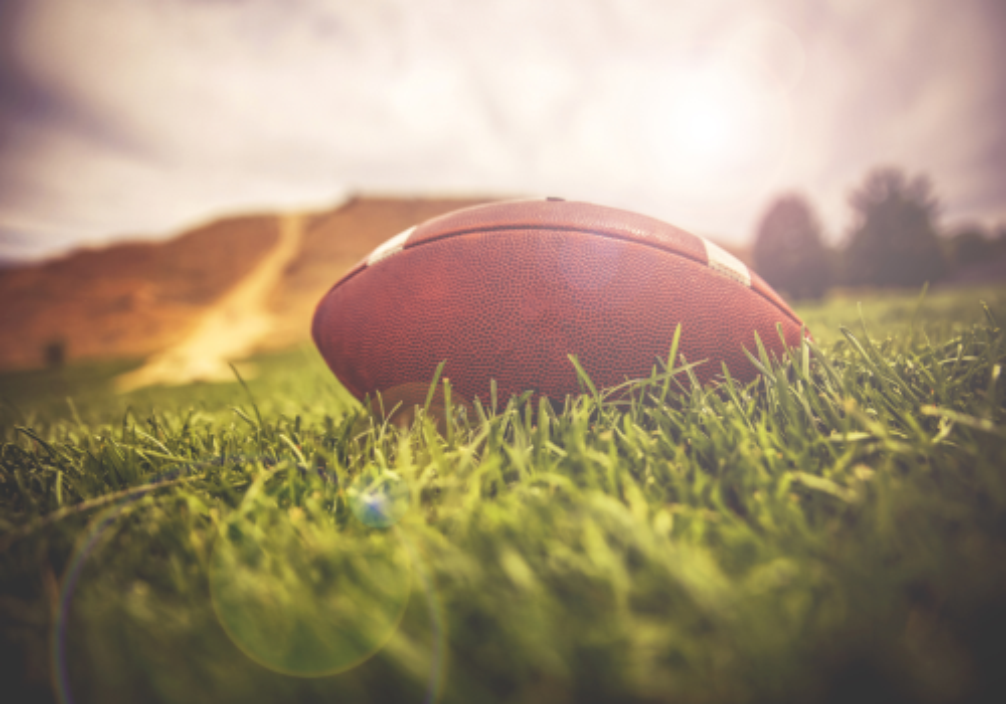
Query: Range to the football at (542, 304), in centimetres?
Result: roughly 26.8 cm
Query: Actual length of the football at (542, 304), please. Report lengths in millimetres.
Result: roughly 255 mm
